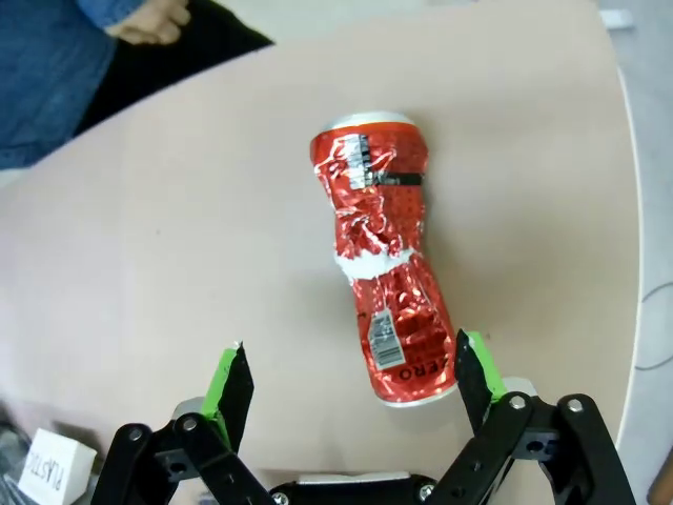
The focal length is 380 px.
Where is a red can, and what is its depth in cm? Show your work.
Pixel: (370, 155)
Edge pixels: (359, 114), (430, 400)
Span in the image = sqrt((430 - 359)^2 + (400 - 114)^2) = 295 px
Actual span: about 12.2 cm
Distance = focal length * actual span / span in the image = 380 * 12.2 / 295 = 15.7 cm
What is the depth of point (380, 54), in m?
0.18
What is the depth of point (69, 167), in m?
0.27
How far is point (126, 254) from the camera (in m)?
0.25
